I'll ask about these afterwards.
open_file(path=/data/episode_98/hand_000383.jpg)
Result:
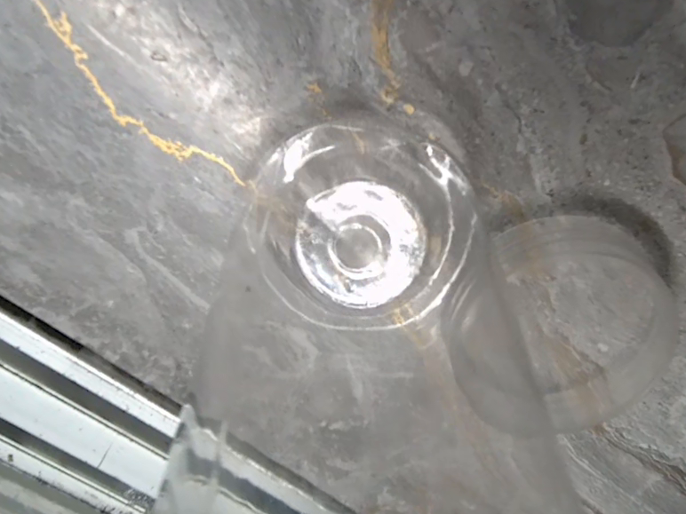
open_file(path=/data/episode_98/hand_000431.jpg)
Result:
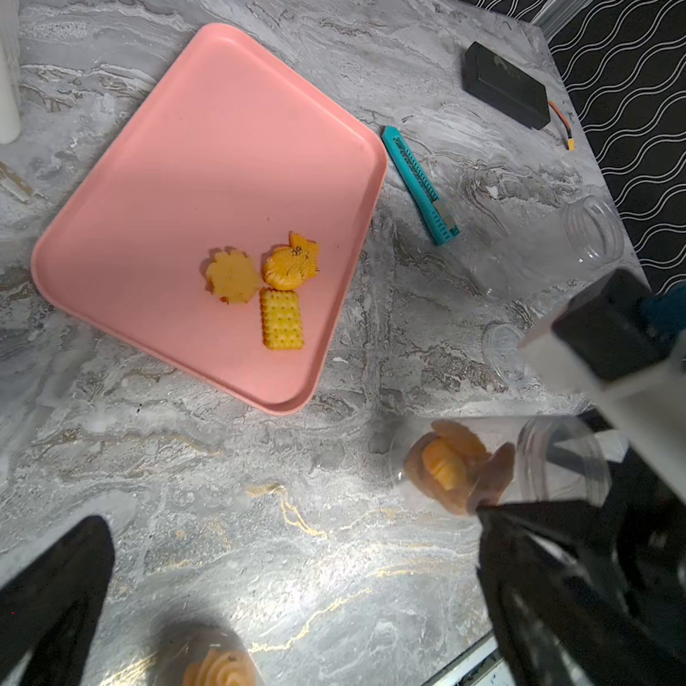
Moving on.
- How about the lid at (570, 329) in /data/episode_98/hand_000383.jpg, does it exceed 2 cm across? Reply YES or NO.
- YES
